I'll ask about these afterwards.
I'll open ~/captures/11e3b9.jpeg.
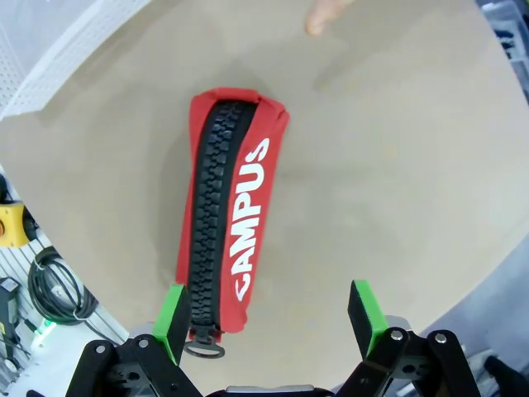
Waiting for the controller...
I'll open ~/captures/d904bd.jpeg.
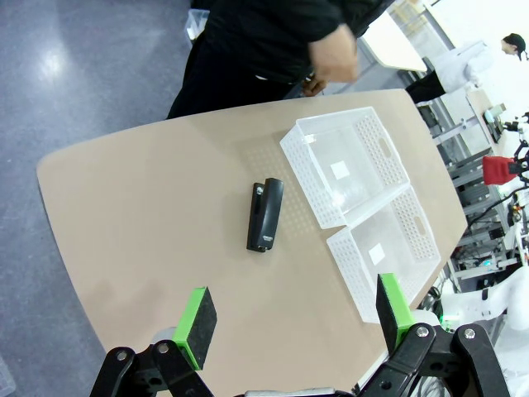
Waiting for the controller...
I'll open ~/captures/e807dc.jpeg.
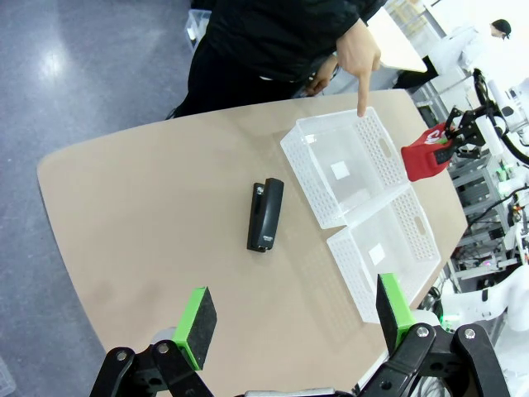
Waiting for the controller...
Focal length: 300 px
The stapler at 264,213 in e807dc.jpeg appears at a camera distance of 46.2 cm.
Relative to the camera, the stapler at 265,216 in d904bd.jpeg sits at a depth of 46.1 cm.
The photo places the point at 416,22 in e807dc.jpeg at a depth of 286.0 cm.
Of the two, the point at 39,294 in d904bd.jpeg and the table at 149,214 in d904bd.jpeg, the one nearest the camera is the table at 149,214 in d904bd.jpeg.
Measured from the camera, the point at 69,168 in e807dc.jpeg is 36.3 cm away.
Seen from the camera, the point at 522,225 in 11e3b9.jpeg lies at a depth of 31.0 cm.
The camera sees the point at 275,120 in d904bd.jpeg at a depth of 59.5 cm.
